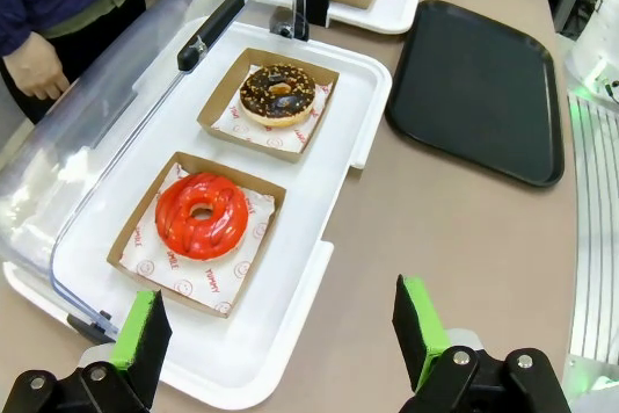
Does moving the donut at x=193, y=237 to the image centre require decreasing its x-coordinate?
A. no
B. yes
A.
Would the part of the brown cardboard holder at x=195, y=164 be in the half of this photo touching the neighbouring image if the neighbour went on the right?
A. no
B. yes
A.
